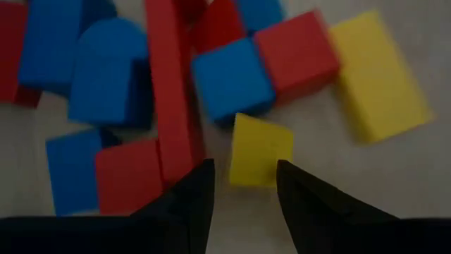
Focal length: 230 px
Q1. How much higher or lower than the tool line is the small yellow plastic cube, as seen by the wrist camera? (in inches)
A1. 0.4 inches up.

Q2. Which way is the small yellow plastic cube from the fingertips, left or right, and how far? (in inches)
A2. 0.2 inches to the right.

